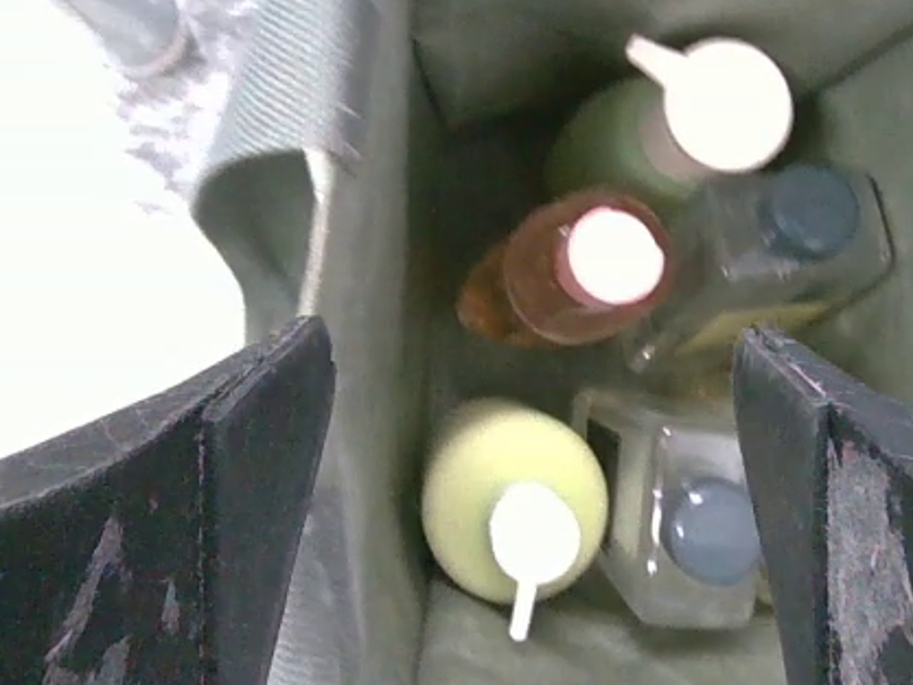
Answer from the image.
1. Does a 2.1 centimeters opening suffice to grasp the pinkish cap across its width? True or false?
False.
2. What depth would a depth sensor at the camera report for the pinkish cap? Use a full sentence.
Seen from the camera, the pinkish cap lies at a depth of 27.5 centimeters.
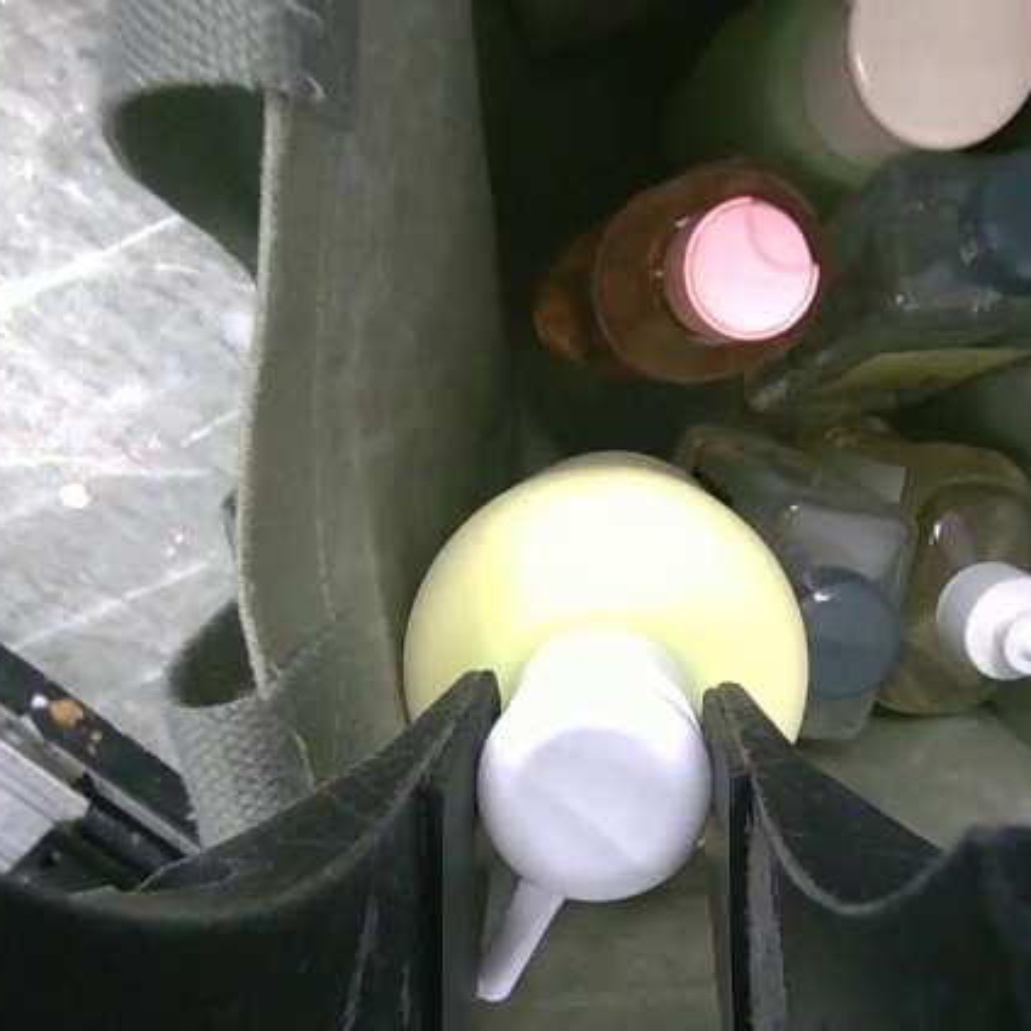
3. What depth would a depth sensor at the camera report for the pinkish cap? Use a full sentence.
Seen from the camera, the pinkish cap lies at a depth of 20.9 centimeters.
